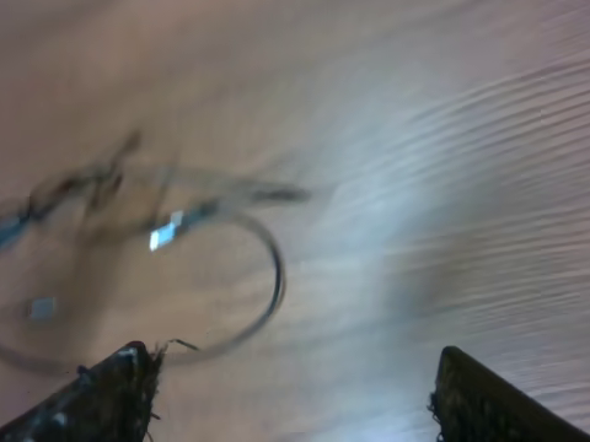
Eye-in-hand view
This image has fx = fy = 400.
Which one is closer up, the spot at (135, 364) or the spot at (66, 232)?
spot at (135, 364)
Which is at less depth: the spot at (504, 86) or the spot at (65, 144)?
spot at (504, 86)
How far would I have to move to get from the spot at (66, 232) to the spot at (363, 379) in a straight line (millimetres)? Digits only.
404
what is distance of the spot at (51, 317) to the camera
Measure in millimetres. Digits only.
524
If I'm looking through this camera, how far away is the spot at (363, 379) (millimetres)? Digits only.
411
Quick one: depth of the spot at (406, 36) (millimetres)? Digits only.
386
